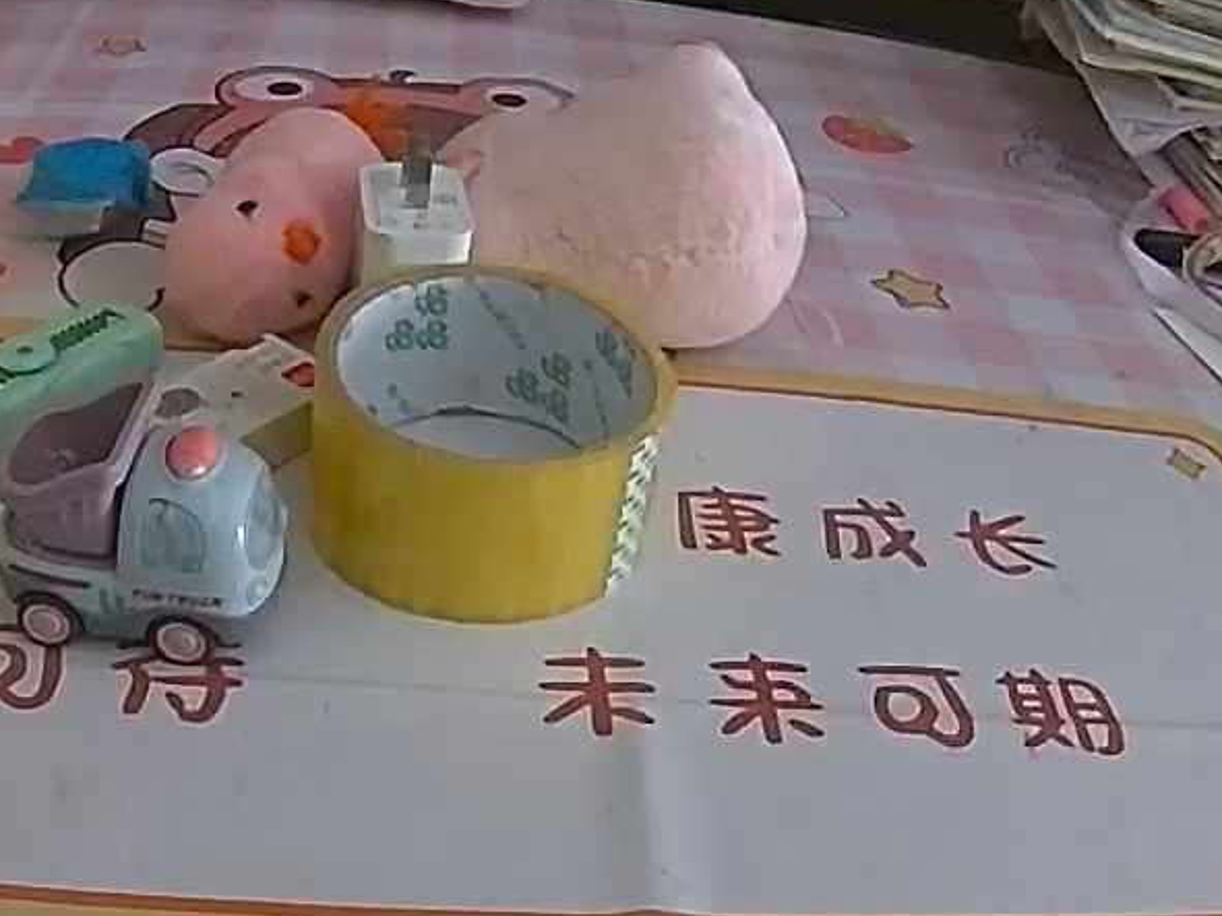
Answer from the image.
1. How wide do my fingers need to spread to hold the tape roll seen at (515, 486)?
I'd say 7.3 cm.
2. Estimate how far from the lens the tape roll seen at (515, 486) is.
Somewhere near 31.5 cm.
